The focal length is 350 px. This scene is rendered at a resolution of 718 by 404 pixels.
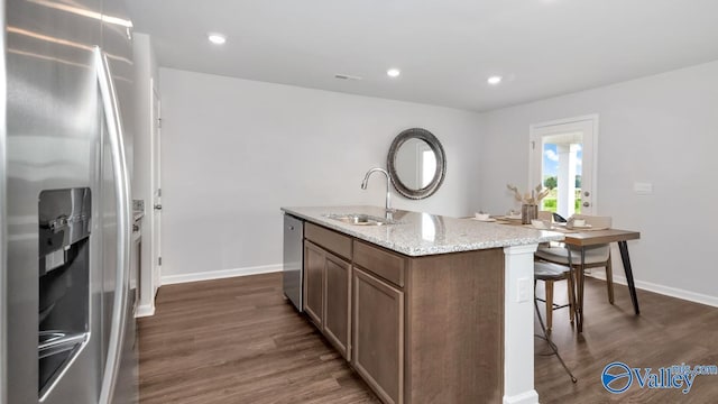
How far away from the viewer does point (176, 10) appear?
8.41 ft

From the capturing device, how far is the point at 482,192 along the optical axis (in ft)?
20.1

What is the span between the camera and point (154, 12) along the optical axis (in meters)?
2.59

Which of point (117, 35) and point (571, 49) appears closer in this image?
point (117, 35)

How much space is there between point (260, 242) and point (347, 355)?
2572 millimetres

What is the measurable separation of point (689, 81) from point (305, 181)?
4330 millimetres

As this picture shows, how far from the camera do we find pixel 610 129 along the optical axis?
4277 millimetres

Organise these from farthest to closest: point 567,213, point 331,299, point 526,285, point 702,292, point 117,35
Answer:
point 567,213, point 702,292, point 331,299, point 526,285, point 117,35

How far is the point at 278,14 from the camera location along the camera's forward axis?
8.53 feet

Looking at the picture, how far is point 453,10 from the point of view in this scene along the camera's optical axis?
252cm

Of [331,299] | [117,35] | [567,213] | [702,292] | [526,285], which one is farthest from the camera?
[567,213]

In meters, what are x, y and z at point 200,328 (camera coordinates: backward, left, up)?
(-2.78, 1.25, -1.00)

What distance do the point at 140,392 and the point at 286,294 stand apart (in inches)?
59.5

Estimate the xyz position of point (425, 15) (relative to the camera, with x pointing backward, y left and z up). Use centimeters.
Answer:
(-260, -49, 138)

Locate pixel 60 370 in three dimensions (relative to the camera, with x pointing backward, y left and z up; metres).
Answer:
(-0.61, 0.52, -0.29)

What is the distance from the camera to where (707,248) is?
3529 mm

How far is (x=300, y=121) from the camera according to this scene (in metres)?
4.56

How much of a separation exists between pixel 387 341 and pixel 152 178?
2.51 m

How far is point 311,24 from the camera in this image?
2.75 meters

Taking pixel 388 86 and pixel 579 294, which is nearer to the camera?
pixel 579 294

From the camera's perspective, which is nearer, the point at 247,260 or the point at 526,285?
the point at 526,285

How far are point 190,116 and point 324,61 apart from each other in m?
1.65

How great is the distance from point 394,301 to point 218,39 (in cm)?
272
